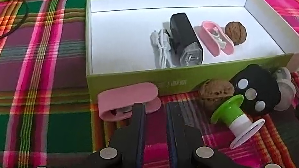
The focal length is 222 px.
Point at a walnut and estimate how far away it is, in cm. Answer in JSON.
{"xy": [236, 32], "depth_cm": 24.4}
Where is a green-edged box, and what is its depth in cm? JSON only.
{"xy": [190, 70], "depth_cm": 17.8}
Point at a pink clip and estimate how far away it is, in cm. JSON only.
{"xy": [217, 37], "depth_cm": 24.5}
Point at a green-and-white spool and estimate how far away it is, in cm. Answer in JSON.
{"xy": [237, 120], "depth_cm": 15.5}
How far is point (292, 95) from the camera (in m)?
0.178
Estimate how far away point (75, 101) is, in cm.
18.2
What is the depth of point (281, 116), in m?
0.185
